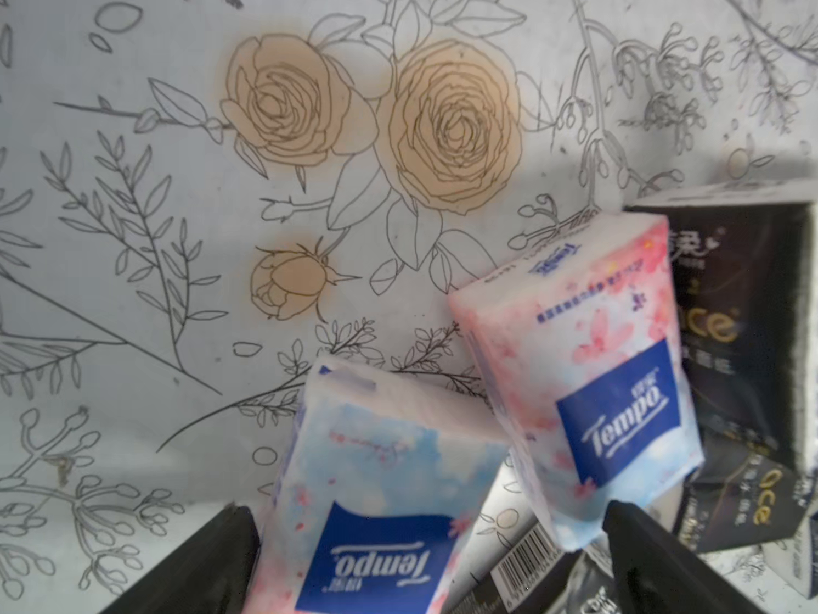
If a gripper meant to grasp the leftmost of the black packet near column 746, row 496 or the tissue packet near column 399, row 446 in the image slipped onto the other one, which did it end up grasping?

the black packet

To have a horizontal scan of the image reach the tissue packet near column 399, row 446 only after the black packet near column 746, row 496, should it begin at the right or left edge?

right

